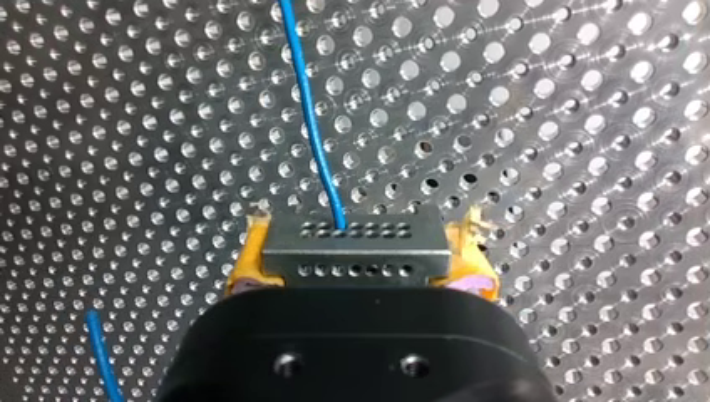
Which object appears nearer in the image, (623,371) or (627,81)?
(627,81)

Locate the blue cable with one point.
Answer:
(310, 108)

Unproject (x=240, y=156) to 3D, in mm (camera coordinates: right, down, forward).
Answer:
(-66, -29, 294)

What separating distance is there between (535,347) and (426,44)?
0.571 feet

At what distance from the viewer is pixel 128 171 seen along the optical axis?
0.320 metres

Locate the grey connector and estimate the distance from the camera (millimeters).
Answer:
(352, 247), 110 millimeters

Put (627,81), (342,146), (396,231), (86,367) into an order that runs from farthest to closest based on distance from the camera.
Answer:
(86,367) → (342,146) → (627,81) → (396,231)

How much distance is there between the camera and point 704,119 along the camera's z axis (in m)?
0.217

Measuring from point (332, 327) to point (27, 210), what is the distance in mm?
361

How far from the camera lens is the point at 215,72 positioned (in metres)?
0.275

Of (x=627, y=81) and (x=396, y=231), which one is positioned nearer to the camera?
(x=396, y=231)

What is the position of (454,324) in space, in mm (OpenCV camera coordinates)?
(16, 19, 81)

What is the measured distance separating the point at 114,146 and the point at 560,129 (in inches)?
10.21

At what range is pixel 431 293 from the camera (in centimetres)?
8.7

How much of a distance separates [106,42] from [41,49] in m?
0.048

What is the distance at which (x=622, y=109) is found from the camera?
8.87 inches

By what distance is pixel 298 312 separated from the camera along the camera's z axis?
8.3 centimetres

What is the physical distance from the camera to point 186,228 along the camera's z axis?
32.3cm

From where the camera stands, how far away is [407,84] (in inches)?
9.78
